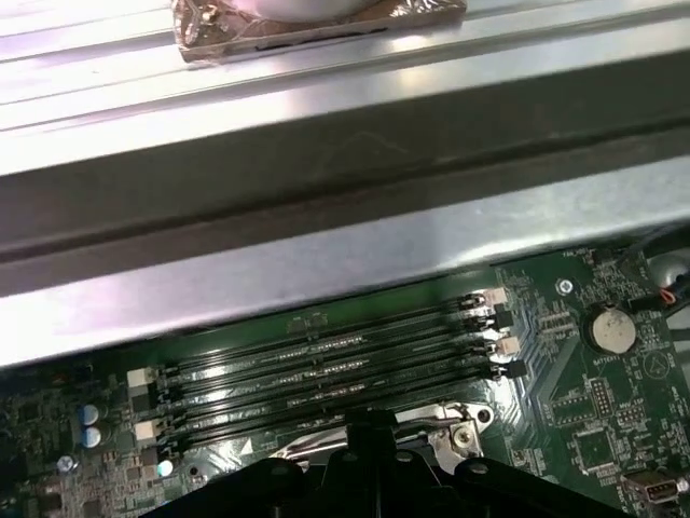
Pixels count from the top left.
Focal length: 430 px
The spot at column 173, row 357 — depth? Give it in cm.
Roughly 18.6 centimetres
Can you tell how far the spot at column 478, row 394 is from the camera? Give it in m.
Roughly 0.190 metres
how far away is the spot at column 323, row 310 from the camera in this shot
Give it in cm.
Roughly 19.2 centimetres
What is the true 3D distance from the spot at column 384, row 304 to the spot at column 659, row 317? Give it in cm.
Roughly 13.1 centimetres
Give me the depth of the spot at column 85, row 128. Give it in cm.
Roughly 22.7 centimetres
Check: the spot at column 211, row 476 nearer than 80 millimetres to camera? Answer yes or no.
No
